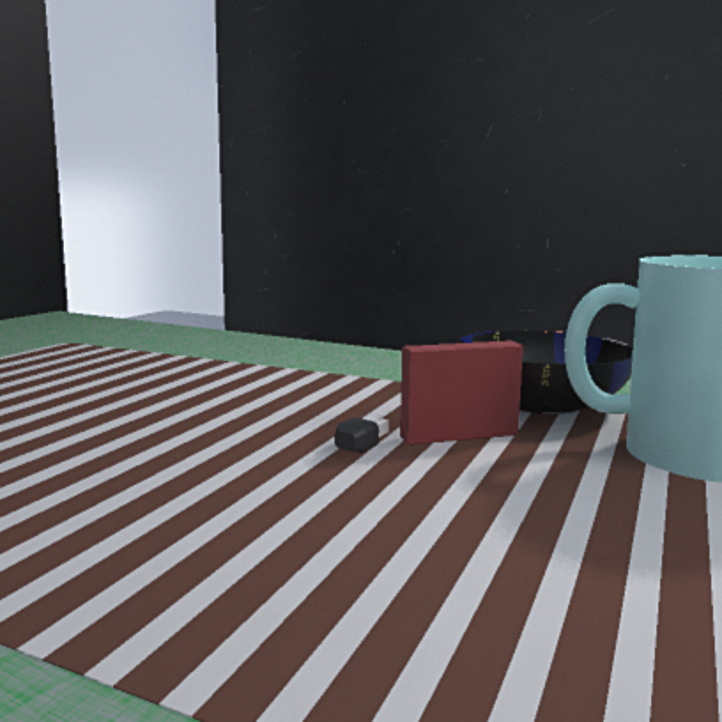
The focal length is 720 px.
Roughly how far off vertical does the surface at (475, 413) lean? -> 0 degrees
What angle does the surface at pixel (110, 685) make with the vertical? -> 83 degrees
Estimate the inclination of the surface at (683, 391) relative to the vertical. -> 1 degree
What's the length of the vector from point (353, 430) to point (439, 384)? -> 5 centimetres
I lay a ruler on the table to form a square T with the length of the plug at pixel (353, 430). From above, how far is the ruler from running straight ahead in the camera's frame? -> 57 degrees
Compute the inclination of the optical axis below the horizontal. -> 13 degrees
